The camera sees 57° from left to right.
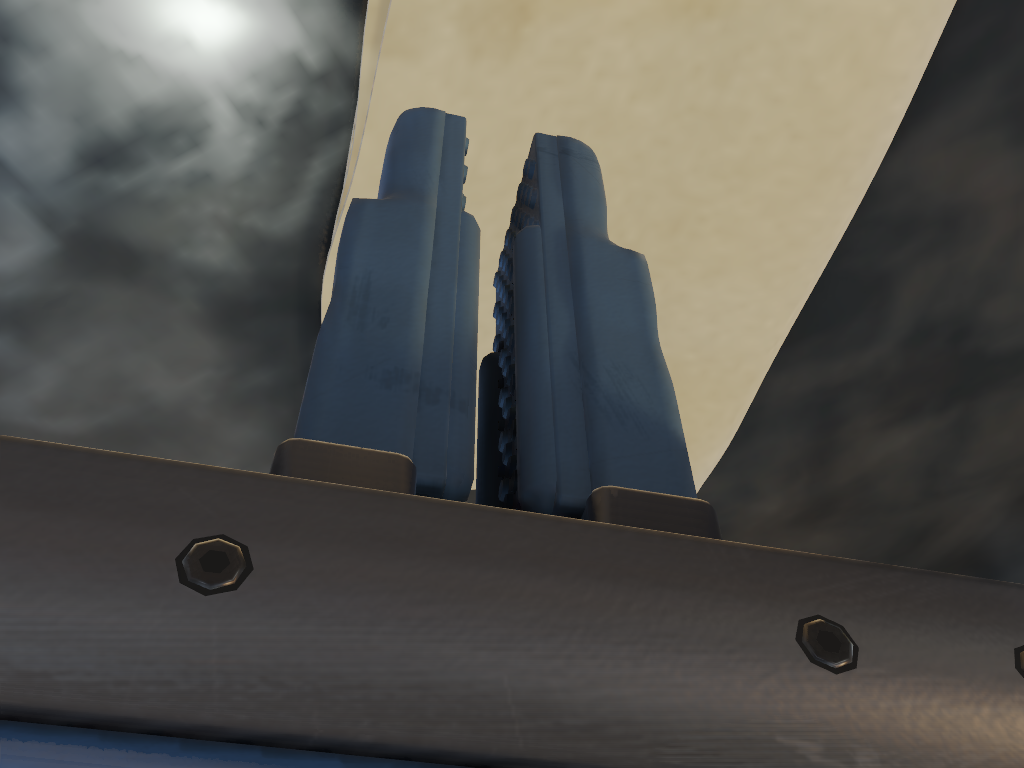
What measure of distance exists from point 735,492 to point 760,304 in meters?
0.103

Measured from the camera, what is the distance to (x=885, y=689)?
2.59 inches

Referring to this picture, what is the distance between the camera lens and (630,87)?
193 mm

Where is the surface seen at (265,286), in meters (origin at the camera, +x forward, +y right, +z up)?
(0.214, -0.056, 0.022)

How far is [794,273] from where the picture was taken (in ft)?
0.744

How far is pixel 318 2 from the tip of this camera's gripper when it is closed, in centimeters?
5.7

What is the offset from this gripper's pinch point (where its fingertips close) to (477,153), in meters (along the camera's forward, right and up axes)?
(0.045, -0.002, 0.019)

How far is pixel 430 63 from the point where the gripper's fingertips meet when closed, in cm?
4.4

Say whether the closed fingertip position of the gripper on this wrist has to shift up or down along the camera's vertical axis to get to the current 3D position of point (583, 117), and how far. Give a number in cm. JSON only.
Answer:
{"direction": "up", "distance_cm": 2.6}

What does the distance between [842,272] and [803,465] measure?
8.3 centimetres

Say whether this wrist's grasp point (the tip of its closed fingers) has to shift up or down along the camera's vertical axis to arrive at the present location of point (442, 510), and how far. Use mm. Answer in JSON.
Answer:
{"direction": "down", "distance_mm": 39}

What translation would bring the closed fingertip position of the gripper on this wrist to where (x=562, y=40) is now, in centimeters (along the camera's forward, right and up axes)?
(3.2, 1.5, 3.8)

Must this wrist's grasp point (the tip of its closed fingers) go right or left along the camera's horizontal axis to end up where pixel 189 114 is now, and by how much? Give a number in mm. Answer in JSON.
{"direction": "left", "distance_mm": 58}

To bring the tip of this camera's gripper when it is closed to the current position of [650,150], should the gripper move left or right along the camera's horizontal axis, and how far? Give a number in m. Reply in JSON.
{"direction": "right", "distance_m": 0.035}

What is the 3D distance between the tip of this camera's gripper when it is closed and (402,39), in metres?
0.045

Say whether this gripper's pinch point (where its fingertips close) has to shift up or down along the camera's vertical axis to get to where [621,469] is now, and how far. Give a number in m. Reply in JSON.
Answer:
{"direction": "down", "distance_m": 0.038}

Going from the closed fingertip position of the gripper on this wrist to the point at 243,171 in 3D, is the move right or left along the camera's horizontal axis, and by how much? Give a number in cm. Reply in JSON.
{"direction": "left", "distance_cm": 5.1}

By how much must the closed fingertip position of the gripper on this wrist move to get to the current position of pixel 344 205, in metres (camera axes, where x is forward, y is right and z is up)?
(0.045, -0.030, 0.008)

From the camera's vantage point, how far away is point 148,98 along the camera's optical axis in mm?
179
